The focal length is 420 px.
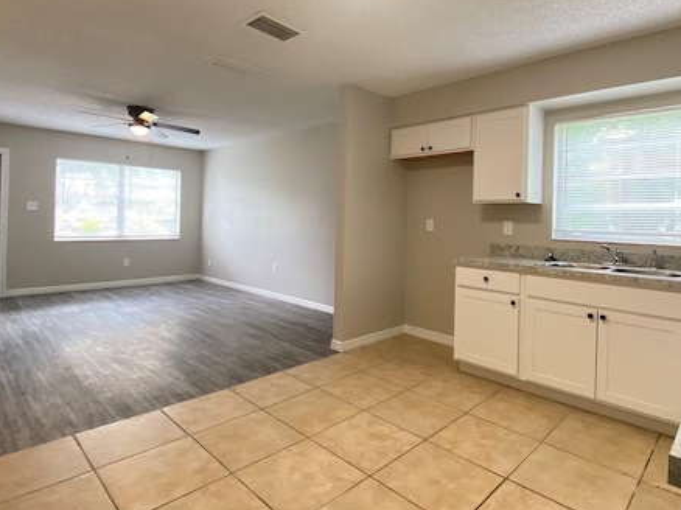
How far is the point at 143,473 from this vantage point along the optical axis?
2.15m

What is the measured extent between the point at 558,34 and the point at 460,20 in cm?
72

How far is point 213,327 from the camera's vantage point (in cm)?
476

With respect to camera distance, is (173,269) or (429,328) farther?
(173,269)

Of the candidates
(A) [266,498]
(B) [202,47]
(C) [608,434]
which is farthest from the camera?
(B) [202,47]

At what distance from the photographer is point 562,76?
9.62 feet

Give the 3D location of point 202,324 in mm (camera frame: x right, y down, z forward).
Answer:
(-1537, 751, 4881)

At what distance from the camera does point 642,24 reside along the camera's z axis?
2.40 meters

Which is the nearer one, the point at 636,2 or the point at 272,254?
the point at 636,2

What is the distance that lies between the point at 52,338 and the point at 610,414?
480cm

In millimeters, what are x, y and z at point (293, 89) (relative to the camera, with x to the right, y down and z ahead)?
(-456, -1645, 3984)

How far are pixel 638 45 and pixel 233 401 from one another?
359cm

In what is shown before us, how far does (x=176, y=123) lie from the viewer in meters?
5.68

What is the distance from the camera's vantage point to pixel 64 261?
21.5ft

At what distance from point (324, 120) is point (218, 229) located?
3.24 metres

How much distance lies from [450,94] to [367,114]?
0.80 metres

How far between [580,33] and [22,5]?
352 centimetres

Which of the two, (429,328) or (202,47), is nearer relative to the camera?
(202,47)

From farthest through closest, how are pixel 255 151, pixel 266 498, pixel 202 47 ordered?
pixel 255 151 → pixel 202 47 → pixel 266 498

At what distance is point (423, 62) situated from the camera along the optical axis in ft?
10.4

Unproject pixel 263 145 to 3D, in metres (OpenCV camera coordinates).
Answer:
(-1.19, -1.75, 6.47)

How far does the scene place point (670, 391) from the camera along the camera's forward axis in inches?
92.5

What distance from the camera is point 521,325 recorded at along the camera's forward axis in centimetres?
297
